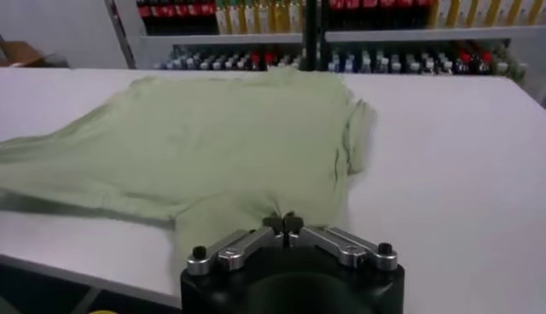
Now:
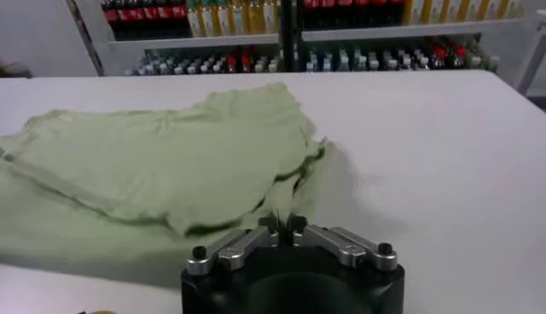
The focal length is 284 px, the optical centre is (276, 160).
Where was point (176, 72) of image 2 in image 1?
[202, 67]
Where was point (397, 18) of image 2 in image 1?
[423, 21]
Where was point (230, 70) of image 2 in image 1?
[254, 67]
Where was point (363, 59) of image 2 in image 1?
[386, 61]
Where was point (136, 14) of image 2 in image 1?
[168, 10]
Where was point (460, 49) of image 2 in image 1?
[486, 55]
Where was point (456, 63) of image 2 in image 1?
[481, 68]
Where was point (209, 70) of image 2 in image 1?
[233, 66]
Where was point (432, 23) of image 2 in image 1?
[458, 27]
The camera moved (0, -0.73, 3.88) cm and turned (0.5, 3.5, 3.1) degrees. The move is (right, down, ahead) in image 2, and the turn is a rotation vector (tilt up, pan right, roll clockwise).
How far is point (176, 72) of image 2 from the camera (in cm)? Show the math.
Match in image 1: (202, 67)
Lens distortion: small
With the camera's turn undone = (202, 67) rotated by (-0.5, -3.5, -3.1) degrees = (178, 73)
Parallax in x = 178 - 176 = 2 px, too small to triangulate
Estimated depth: about 148.2 cm
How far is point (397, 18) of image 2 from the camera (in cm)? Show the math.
Match in image 1: (423, 21)
Lens distortion: small
With the camera's turn undone = (423, 21) rotated by (-0.5, -3.5, -3.1) degrees = (394, 21)
Parallax in x = 394 - 397 = -3 px, too small to triangulate
Estimated depth: about 122.4 cm
